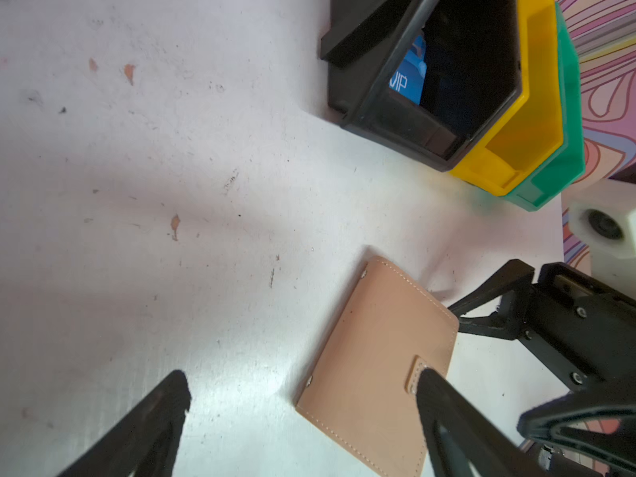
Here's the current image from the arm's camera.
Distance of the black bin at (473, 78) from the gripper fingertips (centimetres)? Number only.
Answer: 23.5
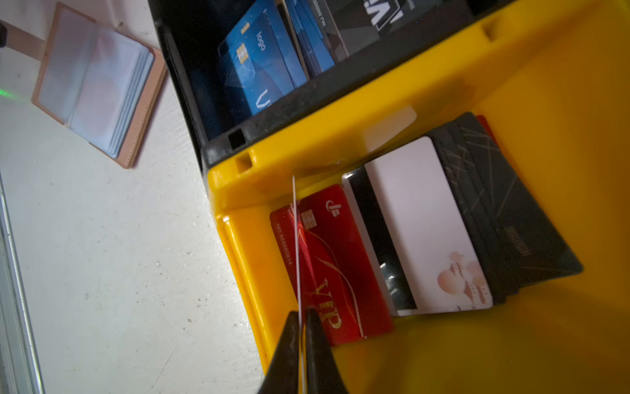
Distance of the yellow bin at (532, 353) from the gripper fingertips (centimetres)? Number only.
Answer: 9.3
